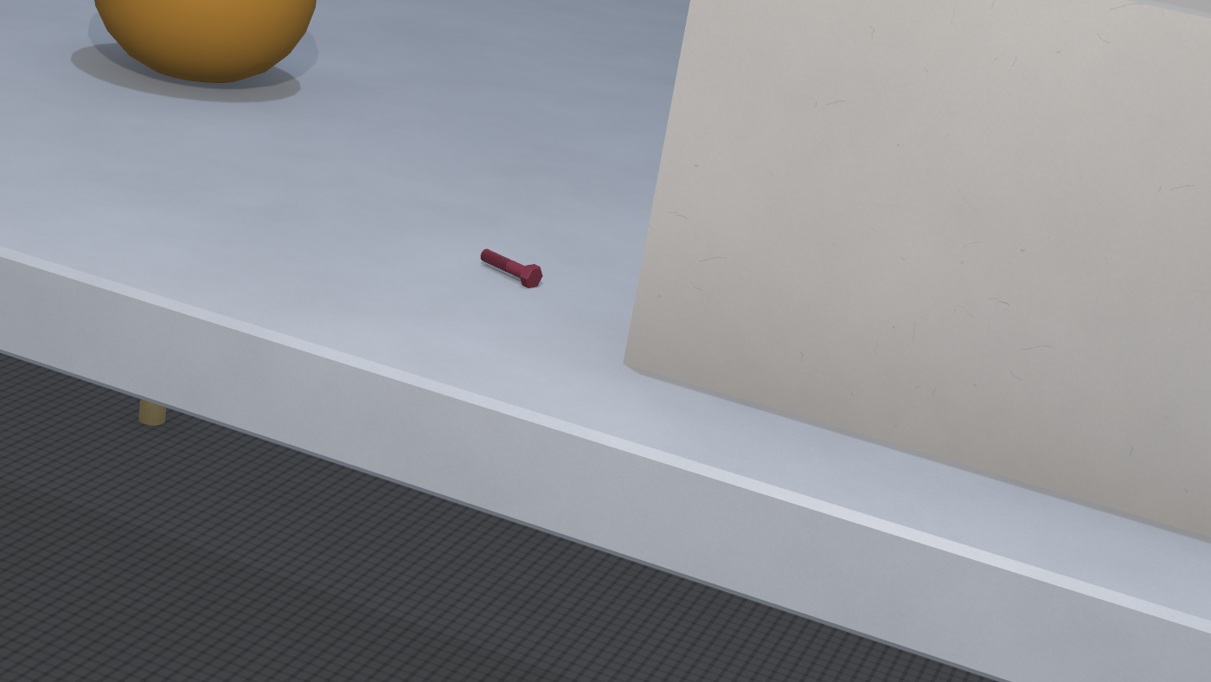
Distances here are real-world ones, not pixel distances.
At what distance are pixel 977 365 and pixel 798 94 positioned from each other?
8.0cm

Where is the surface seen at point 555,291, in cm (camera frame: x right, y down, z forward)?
(-1.4, -1.4, 55.1)

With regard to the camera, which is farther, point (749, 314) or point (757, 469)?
point (749, 314)

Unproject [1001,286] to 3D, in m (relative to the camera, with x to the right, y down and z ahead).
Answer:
(0.096, -0.013, 0.461)

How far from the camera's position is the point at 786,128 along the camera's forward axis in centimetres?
47.0

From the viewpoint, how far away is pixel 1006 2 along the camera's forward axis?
0.444 m

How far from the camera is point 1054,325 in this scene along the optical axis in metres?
0.459

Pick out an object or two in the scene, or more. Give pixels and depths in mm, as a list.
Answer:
- bolt (514,268): 552 mm

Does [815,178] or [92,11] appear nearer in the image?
[815,178]

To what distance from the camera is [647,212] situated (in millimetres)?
648

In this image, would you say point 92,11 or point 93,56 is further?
point 92,11

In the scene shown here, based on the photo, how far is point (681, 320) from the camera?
1.620 feet

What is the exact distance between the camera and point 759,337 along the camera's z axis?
0.487 metres

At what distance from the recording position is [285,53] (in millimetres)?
708

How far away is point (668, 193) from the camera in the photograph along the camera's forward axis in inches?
19.13

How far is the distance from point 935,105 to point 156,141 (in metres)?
0.285

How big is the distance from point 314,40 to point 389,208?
24.1 cm

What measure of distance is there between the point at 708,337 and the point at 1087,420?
0.320 ft
